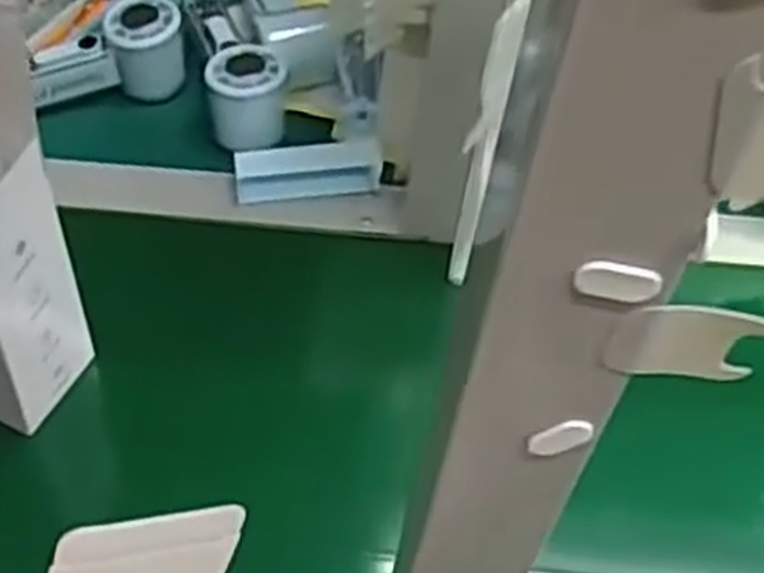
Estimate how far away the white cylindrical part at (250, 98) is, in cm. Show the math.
Edges: (245, 44), (245, 151)
True size ≈ 7.7 cm
Size in pixels = 151 − 44 = 107 px
Focal length ≈ 1060 px
Distance = focal length × true size / size in pixels = 1060 × 7.7 / 107 = 76.3 cm
